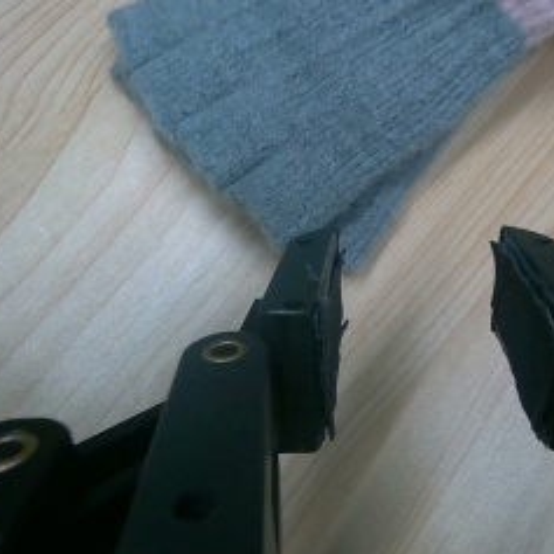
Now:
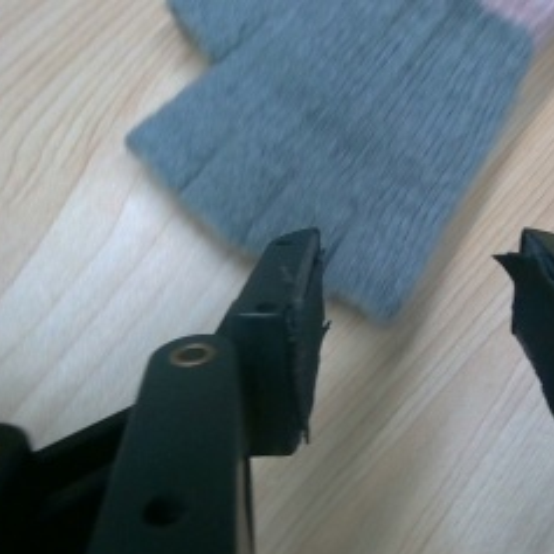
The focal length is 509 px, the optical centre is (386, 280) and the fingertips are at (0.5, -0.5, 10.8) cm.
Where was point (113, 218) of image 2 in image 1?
[116, 160]
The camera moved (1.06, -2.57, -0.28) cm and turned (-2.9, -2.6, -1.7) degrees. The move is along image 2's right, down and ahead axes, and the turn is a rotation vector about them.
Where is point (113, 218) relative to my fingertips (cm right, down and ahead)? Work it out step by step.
Same point in image 1: (116, 160)
Lens distortion: small
Without the rotation = (116, 160) rotated by (2.9, 2.6, 1.7) degrees = (146, 128)
Parallax in y = 128 - 218 = -90 px
Pixels from centre = 128 - 280 = -152 px
Depth = (focal length · move down - pixels from centre · move ahead) / parallax = (509 · (-2.57) - (-152) · (-0.28)) / (-90) = (-1308.13 - 42.56) / (-90) = -1350.69 / (-90) = 15.0 cm
Right of the camera = (x - centre x) · depth / focal length = (113 - 386) · 15.0 / 509 = -8.0 cm
Down from the camera = (y - centre y) · depth / focal length = (218 - 280) · 15.0 / 509 = -1.8 cm
From the fingertips = (right, down, depth) - fingertips = (-8.0, -1.8, 15.0) - (0.5, -0.5, 10.8) = (-8.5, -1.3, 4.2) cm
If I closed now, would that point be between the fingertips? no
